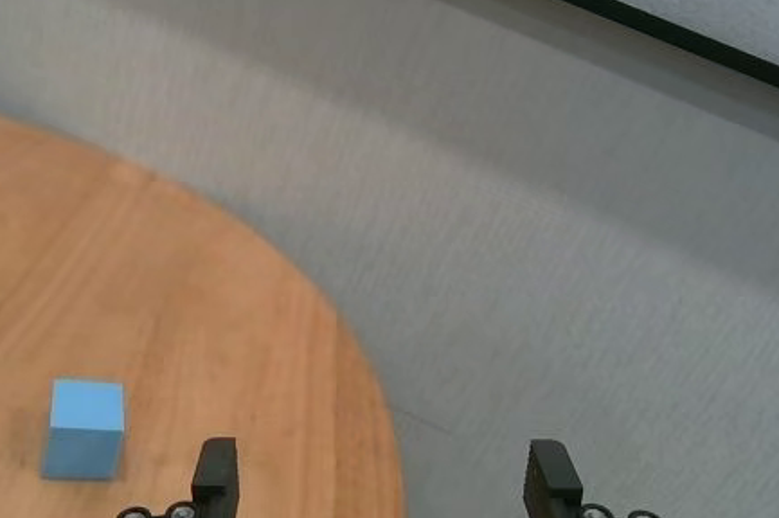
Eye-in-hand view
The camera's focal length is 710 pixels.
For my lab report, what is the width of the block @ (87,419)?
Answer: about 29 mm
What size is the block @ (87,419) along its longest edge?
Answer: about 41 mm
